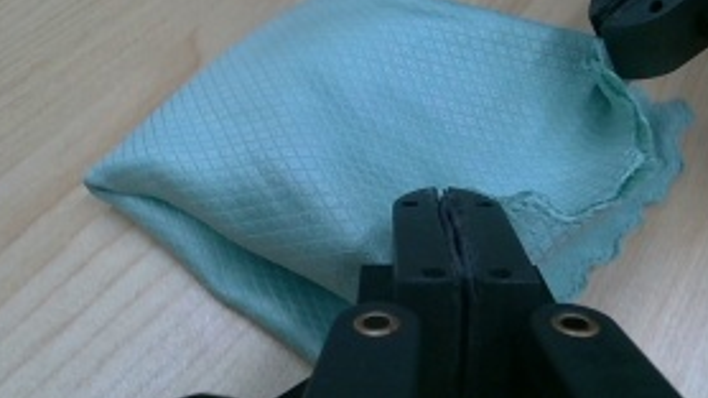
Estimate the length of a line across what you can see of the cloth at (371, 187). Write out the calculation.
True size ≈ 9.7 cm
Edges: (259, 324), (512, 18)
Apparent size = √((512 - 259)² + (324 - 18)²) = 397 px
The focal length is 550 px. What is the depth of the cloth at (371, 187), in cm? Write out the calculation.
Depth = focal length × true size / apparent size = 550 × 9.7 / 397 = 13.4 cm
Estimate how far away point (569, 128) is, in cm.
12.9
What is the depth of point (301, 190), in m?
0.11
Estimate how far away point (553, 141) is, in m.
0.13
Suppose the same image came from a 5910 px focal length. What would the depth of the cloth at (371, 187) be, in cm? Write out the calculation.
Depth = focal length × true size / apparent size = 5910 × 9.7 / 397 = 144.4 cm
